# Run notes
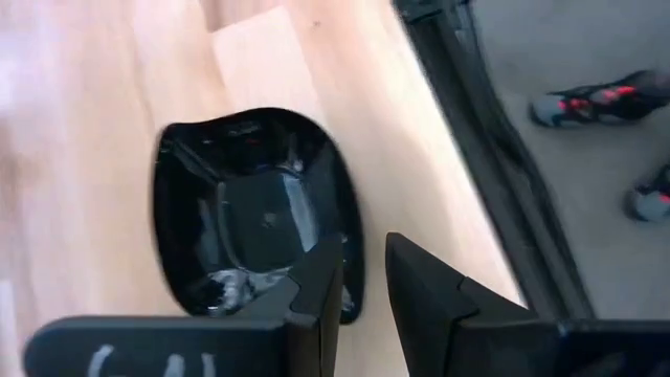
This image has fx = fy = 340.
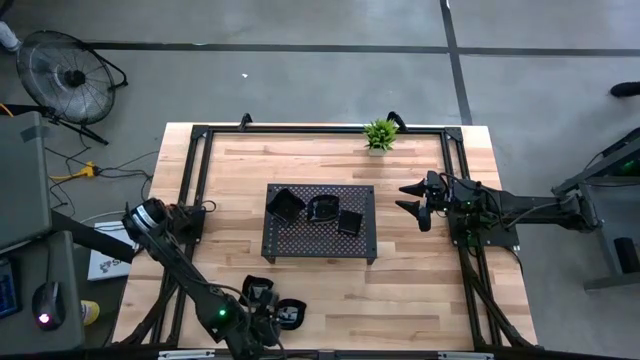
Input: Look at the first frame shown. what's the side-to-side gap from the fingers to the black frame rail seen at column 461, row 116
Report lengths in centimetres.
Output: right 5 centimetres
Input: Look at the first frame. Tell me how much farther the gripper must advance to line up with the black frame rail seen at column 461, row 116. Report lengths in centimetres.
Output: approx. 7 centimetres
